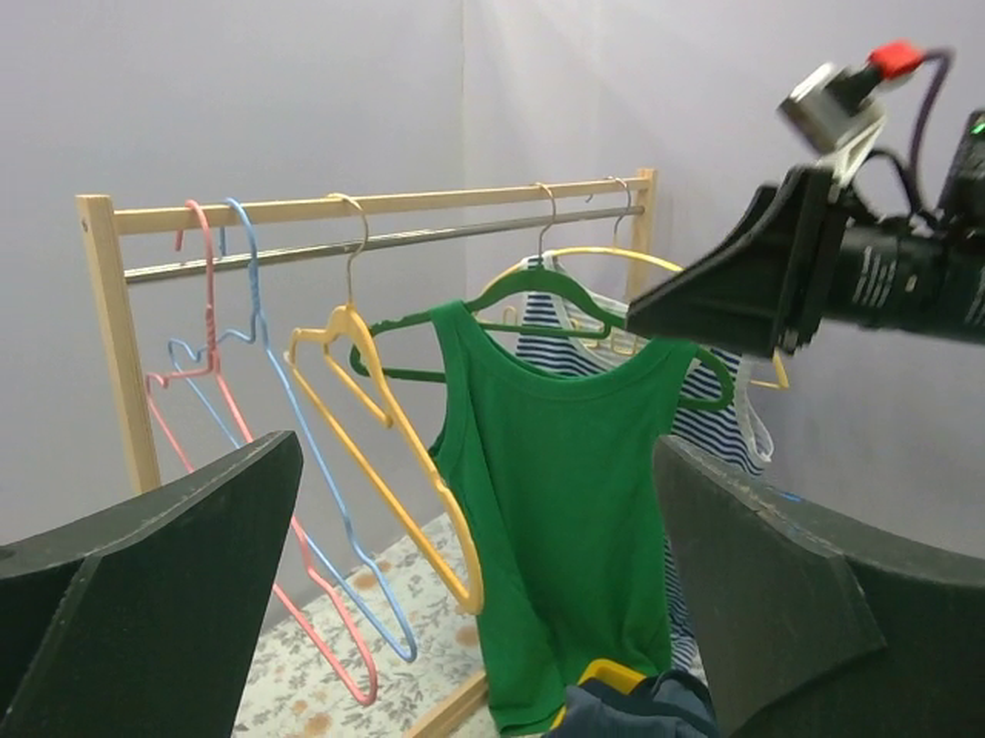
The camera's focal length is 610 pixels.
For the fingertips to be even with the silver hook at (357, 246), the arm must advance 28.4 centimetres.
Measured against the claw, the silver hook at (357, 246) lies left.
